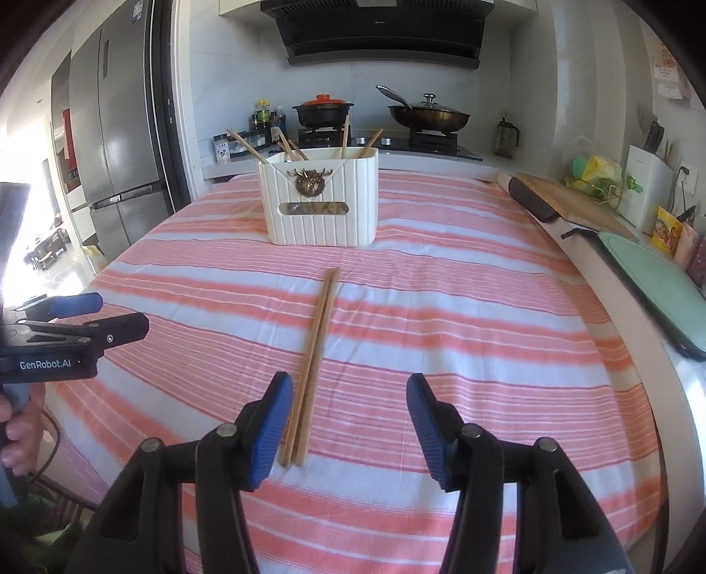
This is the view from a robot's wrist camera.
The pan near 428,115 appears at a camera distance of 29.2 inches.
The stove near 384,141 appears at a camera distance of 31.7 inches.
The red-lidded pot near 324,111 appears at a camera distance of 33.2 inches.
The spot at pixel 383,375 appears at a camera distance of 8.4 inches.
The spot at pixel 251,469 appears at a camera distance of 2.5 inches.
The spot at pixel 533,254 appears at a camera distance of 14.1 inches.
